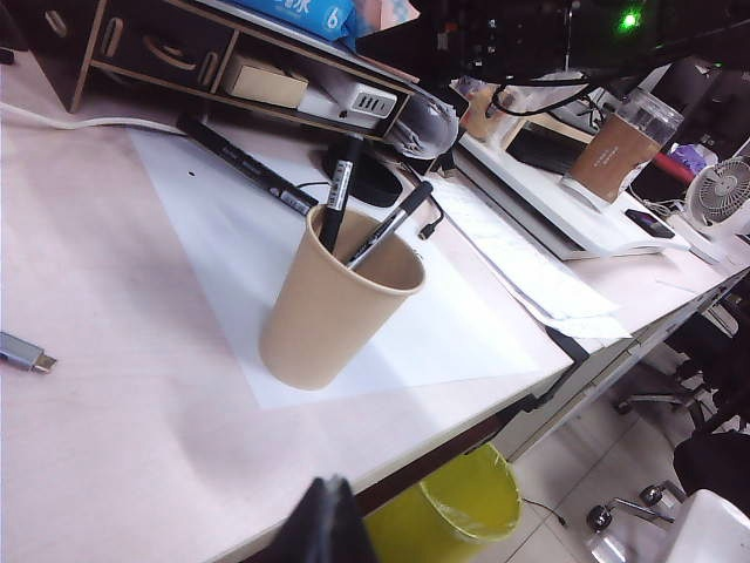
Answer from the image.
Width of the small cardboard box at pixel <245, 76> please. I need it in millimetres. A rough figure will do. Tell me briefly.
About 35 millimeters, judging by the image.
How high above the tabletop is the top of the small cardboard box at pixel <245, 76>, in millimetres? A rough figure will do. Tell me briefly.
It reaches 73 millimeters.
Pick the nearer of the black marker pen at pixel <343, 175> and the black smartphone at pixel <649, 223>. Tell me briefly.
Going with the black marker pen.
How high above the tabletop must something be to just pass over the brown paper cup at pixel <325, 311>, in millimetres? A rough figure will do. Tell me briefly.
Its top is 93 millimeters up.
